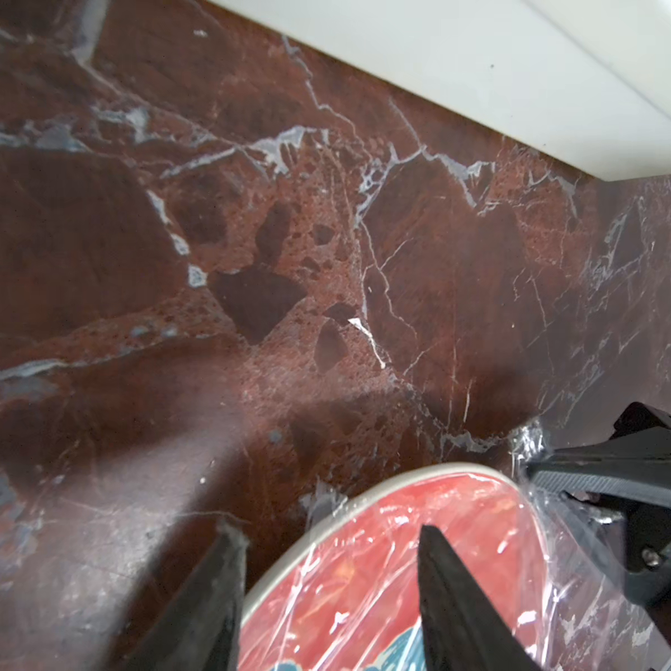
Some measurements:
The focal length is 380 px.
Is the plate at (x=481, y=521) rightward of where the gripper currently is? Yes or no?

yes

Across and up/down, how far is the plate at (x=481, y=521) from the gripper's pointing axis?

It's 0.069 m right and 0.061 m down in the gripper's frame.

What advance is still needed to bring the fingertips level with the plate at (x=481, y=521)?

Something like 0.055 m.

